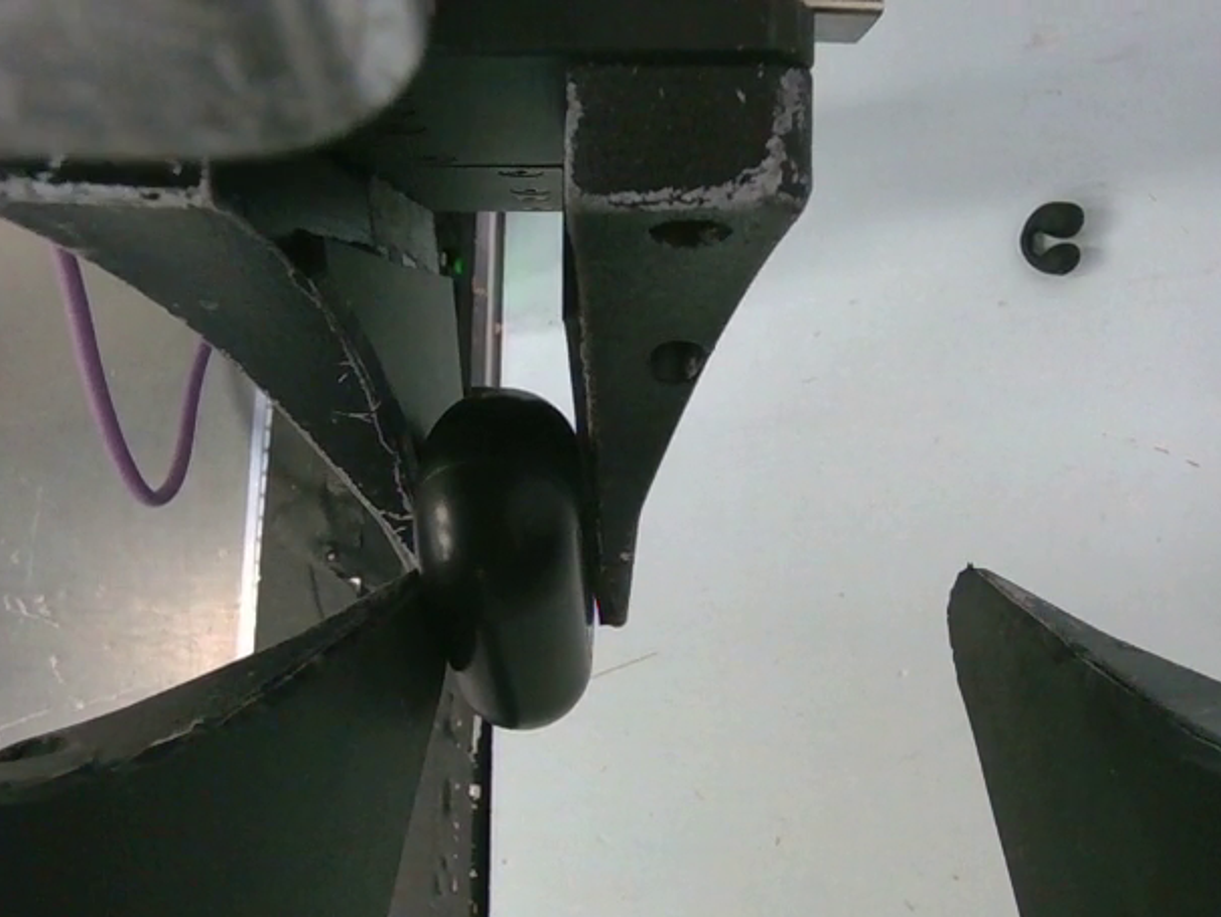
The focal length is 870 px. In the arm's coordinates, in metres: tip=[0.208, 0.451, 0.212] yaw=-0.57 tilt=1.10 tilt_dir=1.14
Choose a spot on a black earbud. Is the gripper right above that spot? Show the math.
Black earbud: pixel (1056, 220)
Spot straight below the gripper: (829, 626)
Offset right in the image ≈ 0.091 m
Offset up in the image ≈ 0.149 m
Image right, in the arm's axes = (cos(yaw), sin(yaw)) = (cos(-0.57), sin(-0.57)) = (0.842, -0.540)
Image up, in the arm's axes = (-sin(yaw), cos(yaw)) = (0.540, 0.842)
Move = offset right * image right + offset up * image up = 0.091 * (0.842, -0.540) + 0.149 * (0.540, 0.842) = (0.157, 0.076) m
Target = tip + move = (0.208, 0.451) + (0.157, 0.076) = (0.365, 0.527) m
Distance to move = sqrt(0.157^2 + 0.076^2) = 0.174 m
Lined up (within 0.02 m)? 0.174 >= 0.02, so no
